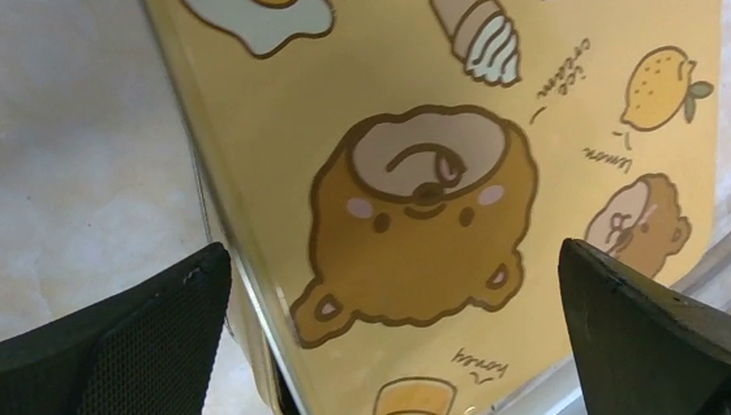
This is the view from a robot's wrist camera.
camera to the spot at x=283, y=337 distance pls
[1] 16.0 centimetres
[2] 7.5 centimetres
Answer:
1
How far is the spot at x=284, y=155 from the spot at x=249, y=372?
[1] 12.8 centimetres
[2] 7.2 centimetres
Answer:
1
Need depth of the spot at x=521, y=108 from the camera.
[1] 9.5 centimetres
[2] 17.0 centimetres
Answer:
2
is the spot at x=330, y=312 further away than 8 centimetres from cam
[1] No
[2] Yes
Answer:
2
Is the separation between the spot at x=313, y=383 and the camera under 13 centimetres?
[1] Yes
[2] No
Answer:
2
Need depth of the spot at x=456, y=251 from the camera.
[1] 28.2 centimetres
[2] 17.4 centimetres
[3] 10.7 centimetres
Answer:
2
